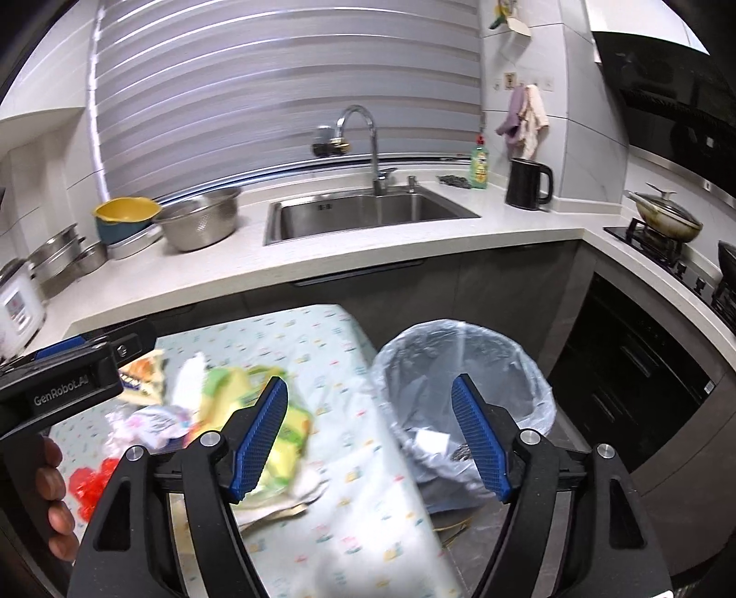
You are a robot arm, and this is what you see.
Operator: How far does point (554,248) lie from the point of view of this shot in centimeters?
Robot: 74
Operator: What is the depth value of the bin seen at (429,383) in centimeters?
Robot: 51
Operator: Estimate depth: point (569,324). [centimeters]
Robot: 89
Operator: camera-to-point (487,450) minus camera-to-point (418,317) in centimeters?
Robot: -65
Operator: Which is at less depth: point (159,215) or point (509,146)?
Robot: point (159,215)
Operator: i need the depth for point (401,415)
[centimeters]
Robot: 51
